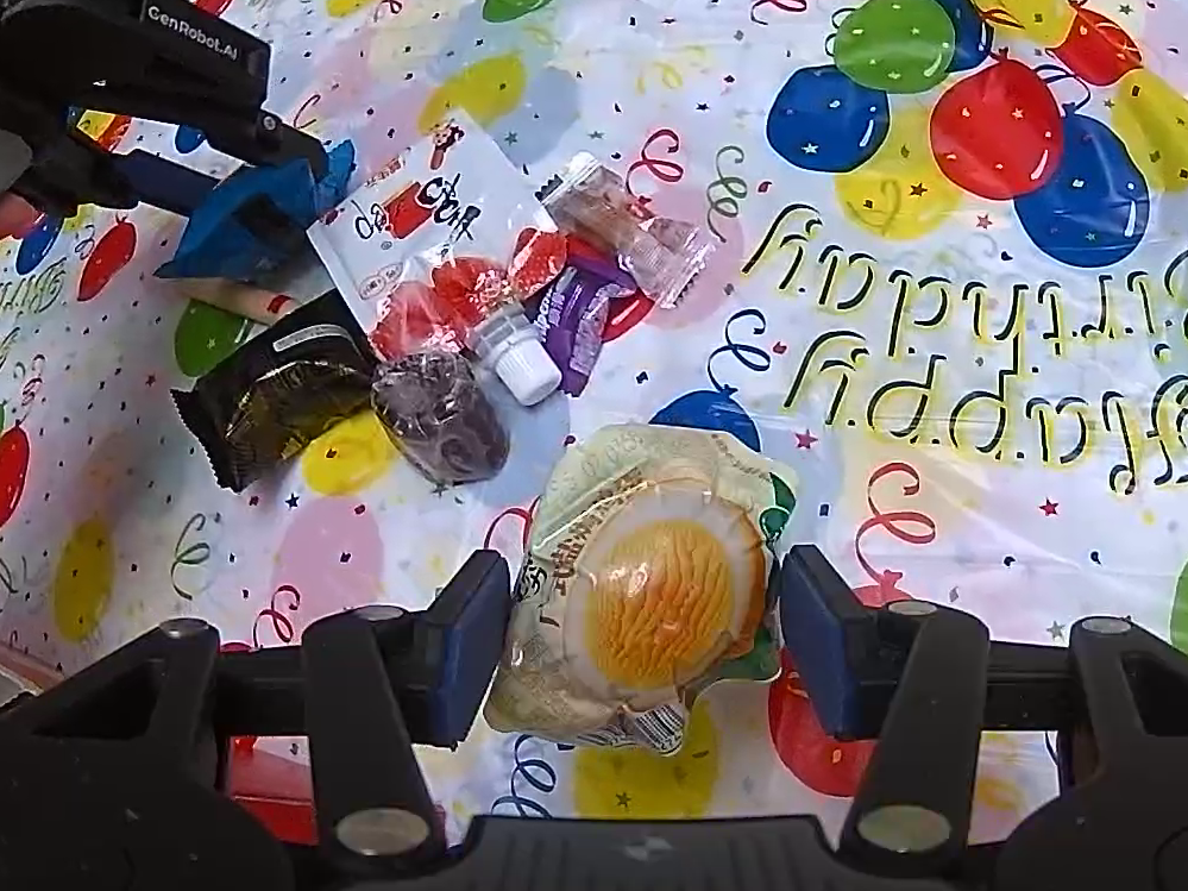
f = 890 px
Would the black packet at (272,396) get closer to the centre if the camera's view shifted right?
No.
To keep a tool well away from the dark round sweet, on which side of the egg-print pouch should it wait, left or right in the image?
Right.
Pulled directly away from the camera, would the egg-print pouch lead the way ahead of the black packet at (272,396)?
No.
If this photo were flipped left-to-right, would the purple wrapper be to the right or left of the black packet at (272,396)?
Left.
If I tell a helper to swap the dark round sweet with the egg-print pouch, in which direction would they carry the dark round sweet across the image, right or left?
Right.
